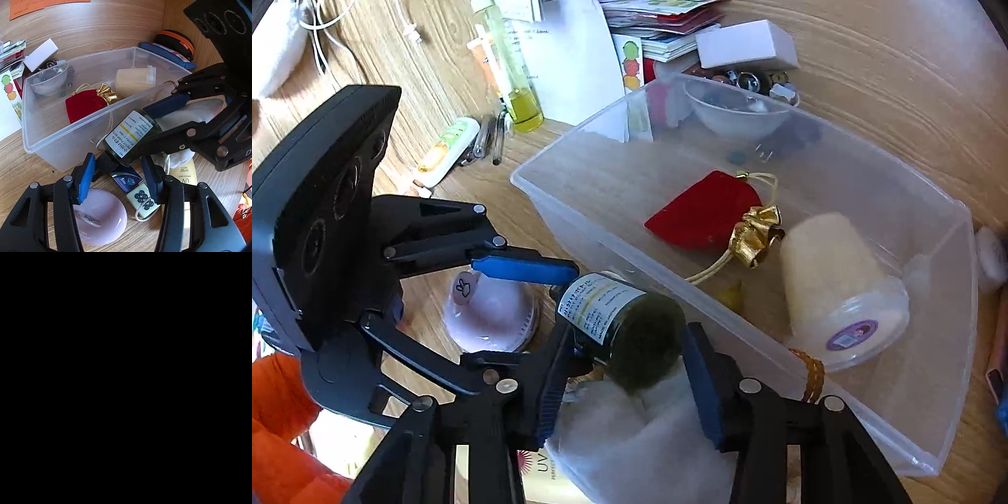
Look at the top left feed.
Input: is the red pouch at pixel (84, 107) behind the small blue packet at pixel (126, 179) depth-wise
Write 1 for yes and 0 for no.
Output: 1
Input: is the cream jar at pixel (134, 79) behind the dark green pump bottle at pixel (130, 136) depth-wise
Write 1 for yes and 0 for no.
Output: 1
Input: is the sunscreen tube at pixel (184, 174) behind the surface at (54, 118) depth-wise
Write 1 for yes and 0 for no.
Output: 0
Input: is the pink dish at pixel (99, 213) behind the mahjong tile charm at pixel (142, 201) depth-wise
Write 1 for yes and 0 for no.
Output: 0
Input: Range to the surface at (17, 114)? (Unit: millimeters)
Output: Roughly 151 mm from the viewpoint.
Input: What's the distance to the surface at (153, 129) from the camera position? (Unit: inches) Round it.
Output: 4 in.
